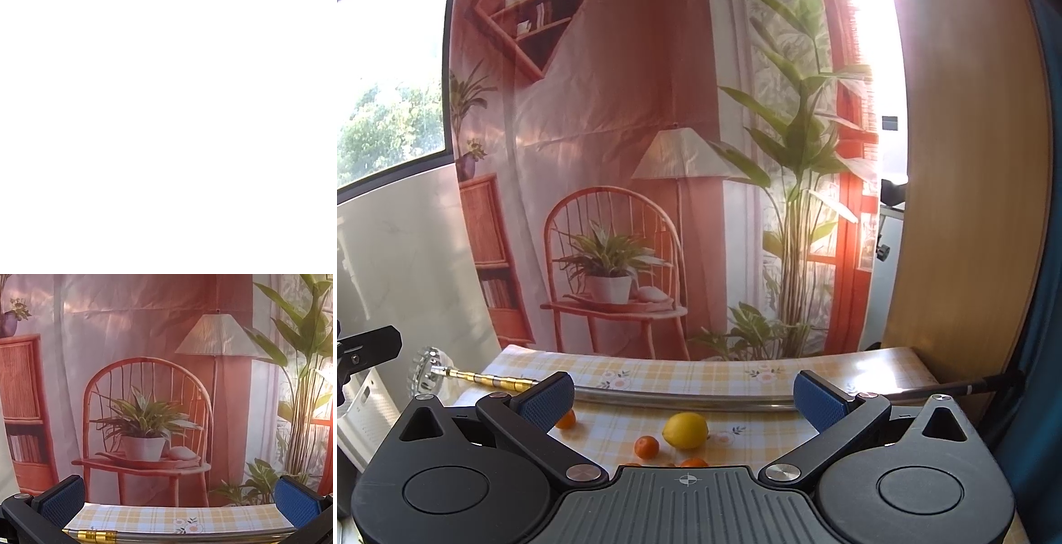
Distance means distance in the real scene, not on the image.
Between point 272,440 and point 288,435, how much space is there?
2.13 inches

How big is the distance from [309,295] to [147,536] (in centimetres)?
77.0

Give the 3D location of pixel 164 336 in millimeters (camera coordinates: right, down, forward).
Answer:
(-6, -206, 826)

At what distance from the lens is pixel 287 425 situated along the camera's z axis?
867mm

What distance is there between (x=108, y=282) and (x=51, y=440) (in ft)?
1.79

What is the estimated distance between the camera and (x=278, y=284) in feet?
2.47

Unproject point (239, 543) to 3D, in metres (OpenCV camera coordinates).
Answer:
(0.137, 0.258, 0.509)

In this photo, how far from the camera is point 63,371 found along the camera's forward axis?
88.0 cm

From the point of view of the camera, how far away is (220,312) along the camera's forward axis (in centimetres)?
79.2

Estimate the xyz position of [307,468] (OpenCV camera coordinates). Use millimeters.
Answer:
(468, 199, 890)

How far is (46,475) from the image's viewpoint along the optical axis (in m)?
0.99

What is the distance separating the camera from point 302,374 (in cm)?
81.7

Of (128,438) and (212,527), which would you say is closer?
(212,527)

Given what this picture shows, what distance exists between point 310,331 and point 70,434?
32.33 inches

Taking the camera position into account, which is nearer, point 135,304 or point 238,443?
point 135,304

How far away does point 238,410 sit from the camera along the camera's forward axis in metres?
0.87

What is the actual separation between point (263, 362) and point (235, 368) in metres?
0.09

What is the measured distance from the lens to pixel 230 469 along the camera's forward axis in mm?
935

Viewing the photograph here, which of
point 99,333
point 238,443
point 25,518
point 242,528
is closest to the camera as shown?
point 25,518

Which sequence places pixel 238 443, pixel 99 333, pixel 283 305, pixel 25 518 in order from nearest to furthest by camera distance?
pixel 25 518, pixel 283 305, pixel 99 333, pixel 238 443

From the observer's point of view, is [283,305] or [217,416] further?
[217,416]

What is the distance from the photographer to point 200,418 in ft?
2.92

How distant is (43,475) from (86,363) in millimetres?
443
